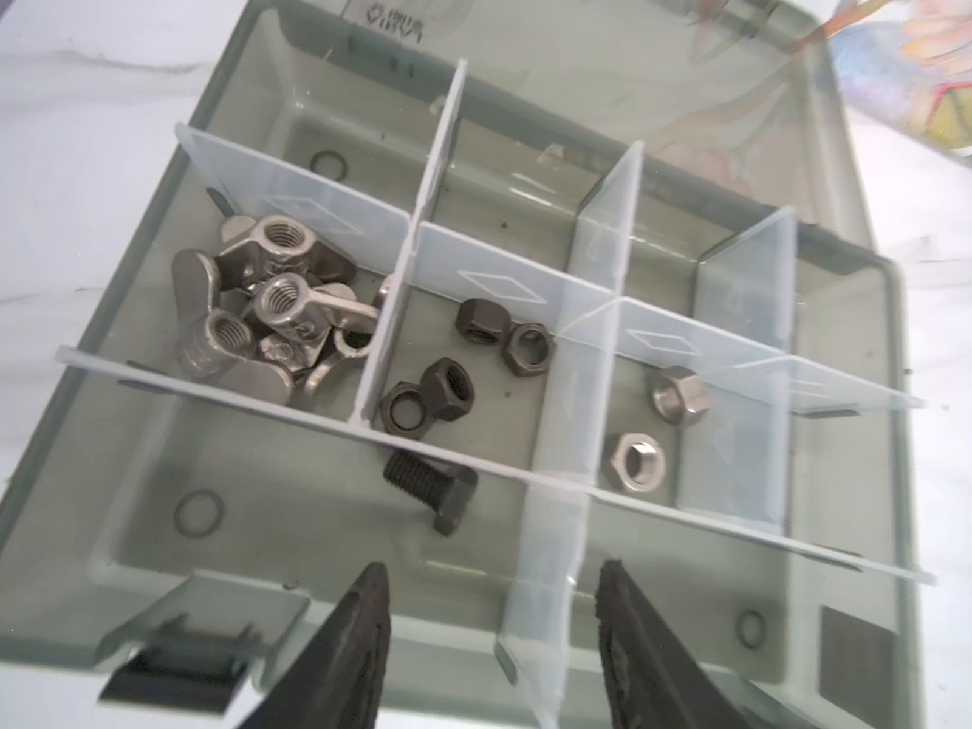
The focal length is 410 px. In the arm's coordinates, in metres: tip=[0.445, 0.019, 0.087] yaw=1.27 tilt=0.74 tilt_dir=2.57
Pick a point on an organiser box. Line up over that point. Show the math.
Organiser box: pixel (13, 630)
Spot straight below the gripper: (446, 535)
Gap right in the picture ≈ -0.111 m
Gap up in the picture ≈ -0.009 m
Picture right, in the arm's axes = (cos(yaw), sin(yaw)) = (cos(1.27), sin(1.27)) = (0.296, 0.955)
Picture up, in the arm's axes = (-sin(yaw), cos(yaw)) = (-0.955, 0.296)
Move = gap right × picture right + gap up × picture up = -0.111 × (0.296, 0.955) + (-0.009) × (-0.955, 0.296) = (-0.024, -0.109) m
New position = tip + move = (0.445, 0.019) + (-0.024, -0.109) = (0.421, -0.090) m
Length of the move = √((-0.024)² + (-0.109)²) = 0.112 m
Already lined up (within 0.02 m)? 0.112 ≥ 0.02, so no
